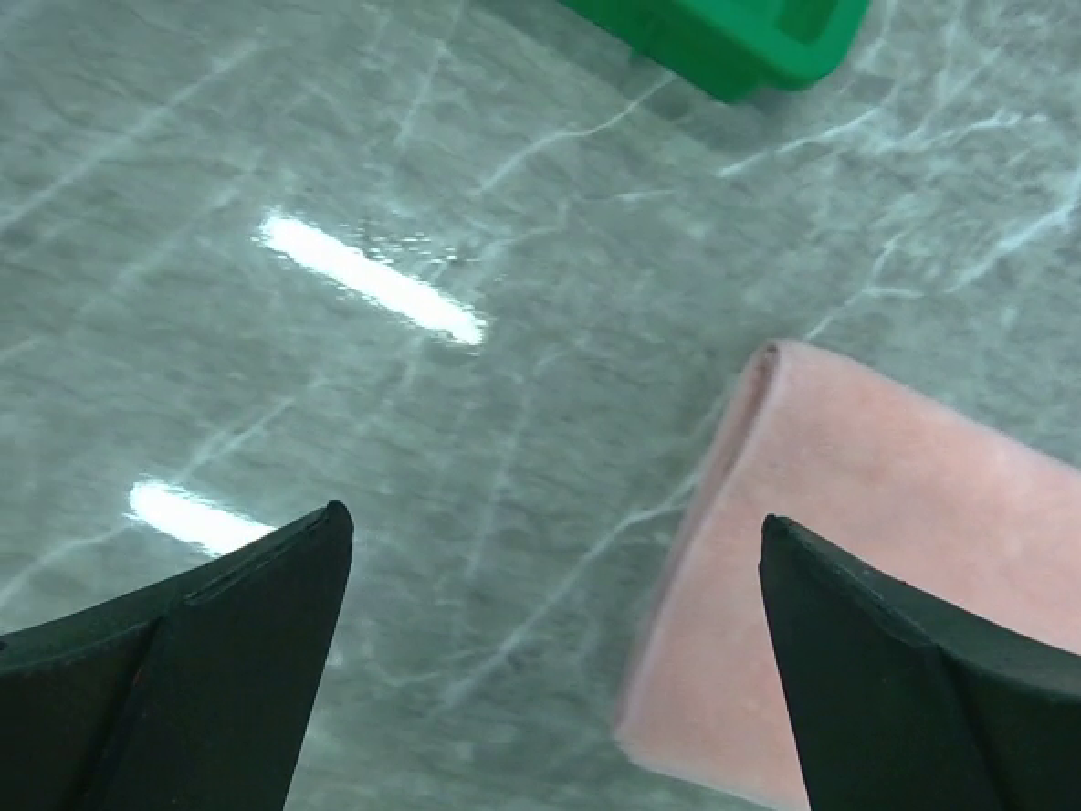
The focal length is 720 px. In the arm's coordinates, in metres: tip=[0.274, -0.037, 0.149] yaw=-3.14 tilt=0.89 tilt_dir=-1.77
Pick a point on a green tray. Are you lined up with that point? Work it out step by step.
Green tray: at (736, 46)
Spot straight below the gripper: (483, 482)
Gap right in the picture ~ 0.076 m
Gap up in the picture ~ 0.151 m
Picture right, in the arm's axes = (cos(yaw), sin(yaw)) = (cos(-3.14), sin(-3.14)) = (-1.000, -0.002)
Picture up, in the arm's axes = (-sin(yaw), cos(yaw)) = (0.002, -1.000)
Move = gap right * picture right + gap up * picture up = 0.076 * (-1.000, -0.002) + 0.151 * (0.002, -1.000) = (-0.076, -0.151) m
New position = tip + move = (0.274, -0.037) + (-0.076, -0.151) = (0.198, -0.188) m
Length of the move = sqrt((-0.076)**2 + (-0.151)**2) = 0.169 m
Lined up (within 0.02 m)? 0.169 >= 0.02, so no
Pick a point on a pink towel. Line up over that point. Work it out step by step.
Pink towel: at (963, 512)
Spot straight below the gripper: (483, 482)
Gap right in the picture ~ 0.209 m
Gap up in the picture ~ -0.013 m
Picture right, in the arm's axes = (cos(yaw), sin(yaw)) = (cos(-3.14), sin(-3.14)) = (-1.000, -0.002)
Picture up, in the arm's axes = (-sin(yaw), cos(yaw)) = (0.002, -1.000)
Move = gap right * picture right + gap up * picture up = 0.209 * (-1.000, -0.002) + (-0.013) * (0.002, -1.000) = (-0.209, 0.013) m
New position = tip + move = (0.274, -0.037) + (-0.209, 0.013) = (0.065, -0.024) m
Length of the move = sqrt((-0.209)**2 + 0.013**2) = 0.209 m
Lined up to begin with (within 0.02 m)? 0.209 >= 0.02, so no
